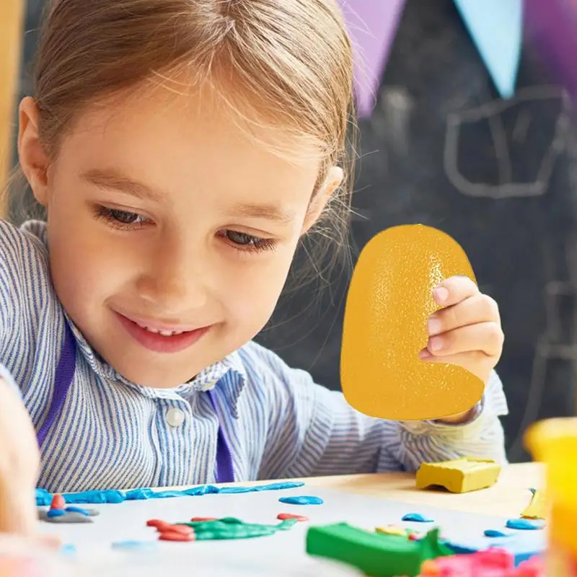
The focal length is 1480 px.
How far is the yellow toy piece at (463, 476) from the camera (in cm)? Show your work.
Edge pixels: (415, 475), (499, 475)
Real span ~ 3.9 cm
Apparent span = 499 - 415 = 84 px
Depth = focal length * real span / apparent span = 1480 * 3.9 / 84 = 68.7 cm
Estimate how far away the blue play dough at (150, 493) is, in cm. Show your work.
Edge pixels: (35, 496), (302, 486)
Real span ~ 11.0 cm
Apparent span = sqrt((302 - 35)**2 + (496 - 486)**2) = 267 px
Depth = focal length * real span / apparent span = 1480 * 11.0 / 267 = 61.0 cm
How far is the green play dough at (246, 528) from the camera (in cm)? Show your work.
Edge pixels: (183, 524), (294, 519)
Real span ~ 4.1 cm
Apparent span = sqrt((294 - 183)**2 + (524 - 519)**2) = 111 px
Depth = focal length * real span / apparent span = 1480 * 4.1 / 111 = 54.7 cm
